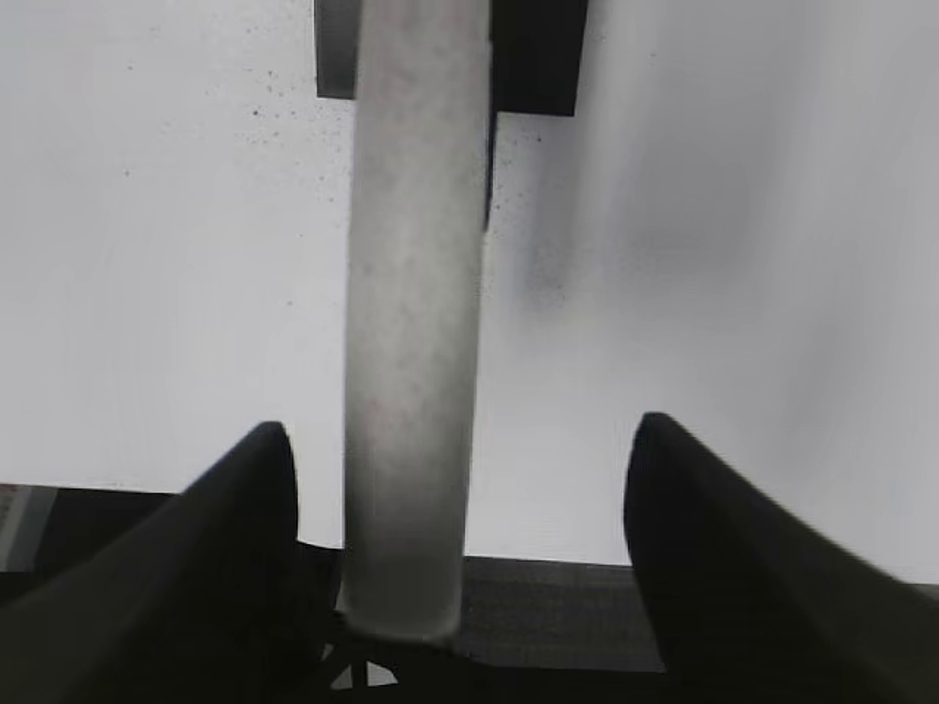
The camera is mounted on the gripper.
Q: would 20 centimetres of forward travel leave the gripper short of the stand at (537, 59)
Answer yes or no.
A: No.
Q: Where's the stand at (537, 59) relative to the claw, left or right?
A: Right.
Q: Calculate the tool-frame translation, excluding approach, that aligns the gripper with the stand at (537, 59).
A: 2.3 centimetres right / 5.7 centimetres up.
